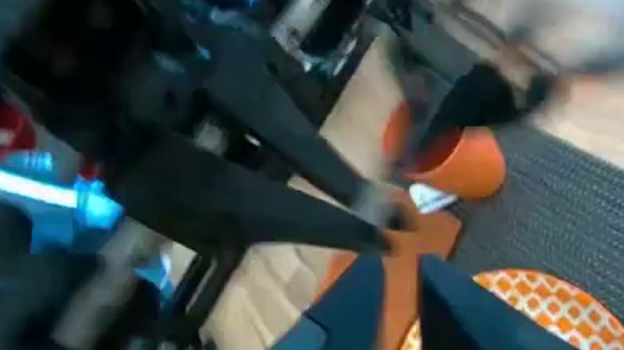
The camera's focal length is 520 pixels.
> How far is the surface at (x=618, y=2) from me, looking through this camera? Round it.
I'd say 0.44 m.
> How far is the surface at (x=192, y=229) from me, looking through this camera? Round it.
I'd say 0.17 m.
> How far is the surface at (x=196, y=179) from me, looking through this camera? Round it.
I'd say 0.16 m.
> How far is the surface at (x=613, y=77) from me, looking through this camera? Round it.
I'd say 0.42 m.
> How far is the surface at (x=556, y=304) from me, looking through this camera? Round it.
I'd say 0.37 m.
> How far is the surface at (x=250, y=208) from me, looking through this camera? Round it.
I'd say 0.16 m.
